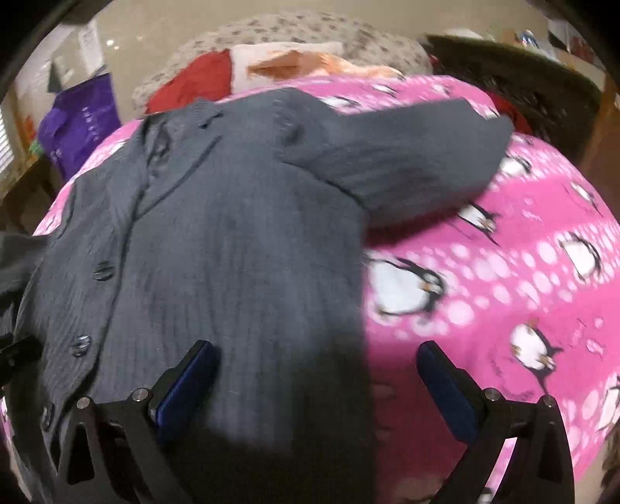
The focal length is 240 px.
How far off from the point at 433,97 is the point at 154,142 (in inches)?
17.69

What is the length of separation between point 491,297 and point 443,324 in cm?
4.6

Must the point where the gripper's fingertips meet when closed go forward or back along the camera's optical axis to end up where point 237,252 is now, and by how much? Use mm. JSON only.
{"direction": "forward", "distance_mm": 23}

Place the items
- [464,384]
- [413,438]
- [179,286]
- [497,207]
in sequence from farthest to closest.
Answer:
[497,207] > [179,286] > [413,438] > [464,384]

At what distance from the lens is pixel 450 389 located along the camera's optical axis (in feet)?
0.233

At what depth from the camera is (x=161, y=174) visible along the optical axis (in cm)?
23.0

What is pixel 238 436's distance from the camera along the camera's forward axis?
0.085 meters

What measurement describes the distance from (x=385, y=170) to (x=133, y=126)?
0.512m

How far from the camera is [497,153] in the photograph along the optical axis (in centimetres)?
19.1

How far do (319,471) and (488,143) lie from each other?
13.57 inches

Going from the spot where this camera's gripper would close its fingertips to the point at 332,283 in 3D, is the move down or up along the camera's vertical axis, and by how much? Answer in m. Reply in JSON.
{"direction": "up", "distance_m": 0.031}

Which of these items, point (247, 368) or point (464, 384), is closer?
point (464, 384)

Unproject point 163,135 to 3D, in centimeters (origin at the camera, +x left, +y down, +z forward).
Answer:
(21.2, -19.6, 24.9)

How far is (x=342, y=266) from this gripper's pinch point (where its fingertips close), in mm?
43

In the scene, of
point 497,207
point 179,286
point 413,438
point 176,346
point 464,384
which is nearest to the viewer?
point 464,384

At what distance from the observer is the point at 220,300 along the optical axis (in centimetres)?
13.1

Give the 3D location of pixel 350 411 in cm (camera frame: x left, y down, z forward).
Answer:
(-1.8, 6.5, 9.7)

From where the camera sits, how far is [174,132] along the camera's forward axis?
25.1 centimetres

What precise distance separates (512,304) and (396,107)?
25.0 centimetres

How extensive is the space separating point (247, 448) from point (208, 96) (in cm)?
95.4

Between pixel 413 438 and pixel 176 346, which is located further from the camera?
pixel 176 346

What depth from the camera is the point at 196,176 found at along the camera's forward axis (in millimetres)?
214

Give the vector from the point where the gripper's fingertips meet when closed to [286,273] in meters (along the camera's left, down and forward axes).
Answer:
(0.015, -0.036, 0.002)

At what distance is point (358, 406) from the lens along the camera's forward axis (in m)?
0.099

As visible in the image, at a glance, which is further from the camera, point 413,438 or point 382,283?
point 382,283

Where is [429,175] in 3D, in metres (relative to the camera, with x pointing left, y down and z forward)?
(-0.082, -0.068, 0.143)

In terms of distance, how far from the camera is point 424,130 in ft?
0.719
